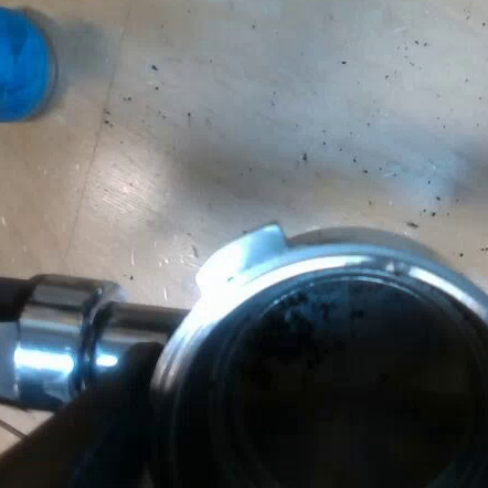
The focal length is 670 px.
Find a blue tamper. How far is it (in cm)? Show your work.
Pixel: (12, 64)
Endpoints: (17, 9), (17, 120)
Apparent size = 120 - 9 = 111 px
Physical size ≈ 4.8 cm
Distance from the camera = focal length * physical size / apparent size = 670 * 4.8 / 111 = 29.0 cm
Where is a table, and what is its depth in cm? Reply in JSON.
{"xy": [366, 99], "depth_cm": 26.7}
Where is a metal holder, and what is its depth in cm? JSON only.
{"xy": [354, 374], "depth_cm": 12.0}
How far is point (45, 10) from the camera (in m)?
0.303
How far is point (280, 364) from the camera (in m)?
0.118
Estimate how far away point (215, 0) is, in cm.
28.0
